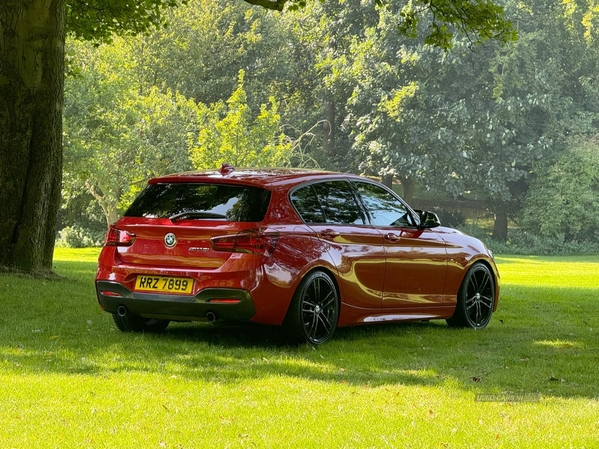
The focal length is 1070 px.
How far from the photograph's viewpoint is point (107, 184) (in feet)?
156

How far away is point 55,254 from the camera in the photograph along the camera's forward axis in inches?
1534

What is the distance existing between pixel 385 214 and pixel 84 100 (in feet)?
110

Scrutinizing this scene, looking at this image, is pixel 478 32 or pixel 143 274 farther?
pixel 478 32

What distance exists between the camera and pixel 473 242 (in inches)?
476

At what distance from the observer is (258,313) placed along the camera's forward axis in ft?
29.9

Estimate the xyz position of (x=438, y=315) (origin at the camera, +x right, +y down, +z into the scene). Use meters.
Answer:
(1.51, 0.99, 11.60)

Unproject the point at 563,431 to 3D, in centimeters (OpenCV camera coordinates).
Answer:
(151, 118, 611)

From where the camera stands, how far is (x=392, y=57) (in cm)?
5944

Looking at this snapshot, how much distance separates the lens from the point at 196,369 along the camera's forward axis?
805 centimetres

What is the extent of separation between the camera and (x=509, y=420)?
21.1 ft

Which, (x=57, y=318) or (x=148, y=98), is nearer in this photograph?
(x=57, y=318)

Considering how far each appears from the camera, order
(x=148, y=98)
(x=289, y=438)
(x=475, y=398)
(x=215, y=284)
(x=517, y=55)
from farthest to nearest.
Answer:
(x=517, y=55) → (x=148, y=98) → (x=215, y=284) → (x=475, y=398) → (x=289, y=438)

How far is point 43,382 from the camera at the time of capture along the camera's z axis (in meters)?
7.23

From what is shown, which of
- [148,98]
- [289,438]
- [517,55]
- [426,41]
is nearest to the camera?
[289,438]

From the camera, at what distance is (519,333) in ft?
38.5

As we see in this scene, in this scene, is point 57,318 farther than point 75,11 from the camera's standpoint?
No

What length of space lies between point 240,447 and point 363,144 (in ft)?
184

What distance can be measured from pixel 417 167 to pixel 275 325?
5001 centimetres

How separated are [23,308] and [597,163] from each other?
52.1 m

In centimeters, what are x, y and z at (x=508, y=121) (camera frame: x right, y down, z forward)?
(1169, -576, 5991)

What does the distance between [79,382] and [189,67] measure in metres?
55.1

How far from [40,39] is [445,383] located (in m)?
9.32
